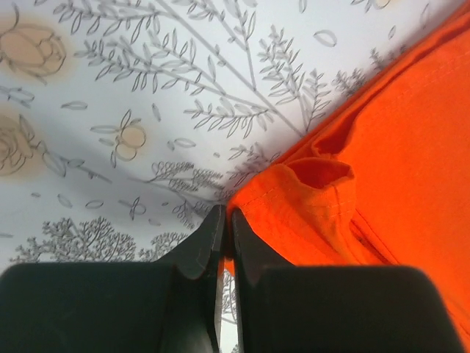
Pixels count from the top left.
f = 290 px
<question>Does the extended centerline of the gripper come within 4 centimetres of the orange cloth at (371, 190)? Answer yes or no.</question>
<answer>no</answer>
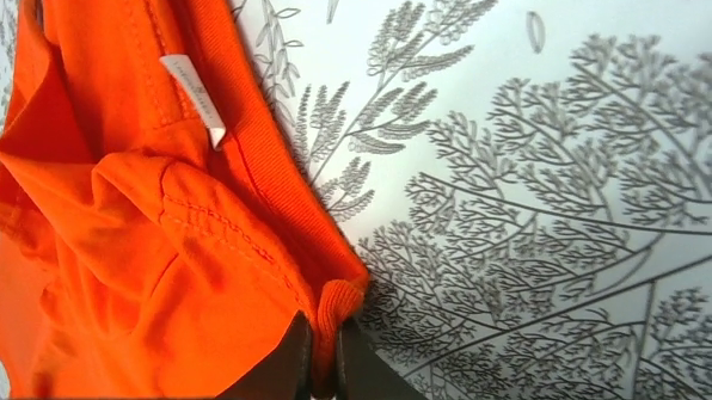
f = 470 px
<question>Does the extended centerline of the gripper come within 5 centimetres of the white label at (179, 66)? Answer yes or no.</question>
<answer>no</answer>
